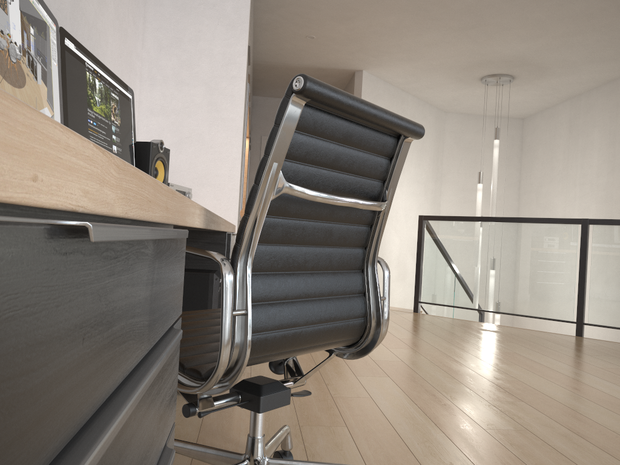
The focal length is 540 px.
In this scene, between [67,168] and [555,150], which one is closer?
[67,168]

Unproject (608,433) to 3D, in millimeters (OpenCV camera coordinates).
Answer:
(1173, 792, 2113)

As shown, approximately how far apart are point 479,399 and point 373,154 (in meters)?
1.69

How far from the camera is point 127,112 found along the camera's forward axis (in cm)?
218

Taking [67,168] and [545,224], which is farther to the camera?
[545,224]

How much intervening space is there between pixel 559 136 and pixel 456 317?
2.92 m

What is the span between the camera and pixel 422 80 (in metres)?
6.56

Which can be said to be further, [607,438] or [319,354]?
[319,354]

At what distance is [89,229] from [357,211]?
103 centimetres

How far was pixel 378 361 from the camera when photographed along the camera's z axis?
10.4ft

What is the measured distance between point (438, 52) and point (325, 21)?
4.40 ft

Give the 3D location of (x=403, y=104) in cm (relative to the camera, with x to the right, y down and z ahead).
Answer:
(123, -168, 705)

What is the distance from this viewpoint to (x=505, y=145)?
8.14m

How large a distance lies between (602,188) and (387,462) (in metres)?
5.63

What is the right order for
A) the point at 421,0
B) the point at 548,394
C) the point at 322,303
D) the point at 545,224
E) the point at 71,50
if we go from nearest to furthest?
the point at 322,303
the point at 71,50
the point at 548,394
the point at 421,0
the point at 545,224

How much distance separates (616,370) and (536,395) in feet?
3.33

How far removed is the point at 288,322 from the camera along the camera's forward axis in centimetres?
112

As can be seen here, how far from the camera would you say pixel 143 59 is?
10.2ft

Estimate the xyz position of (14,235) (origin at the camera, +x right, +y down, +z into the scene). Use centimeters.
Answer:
(-12, 0, 21)

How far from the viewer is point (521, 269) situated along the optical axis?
489 cm

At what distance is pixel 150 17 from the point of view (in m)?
3.11

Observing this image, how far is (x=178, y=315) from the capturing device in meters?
0.74

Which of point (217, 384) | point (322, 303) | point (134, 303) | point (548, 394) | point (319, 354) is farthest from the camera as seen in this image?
point (319, 354)
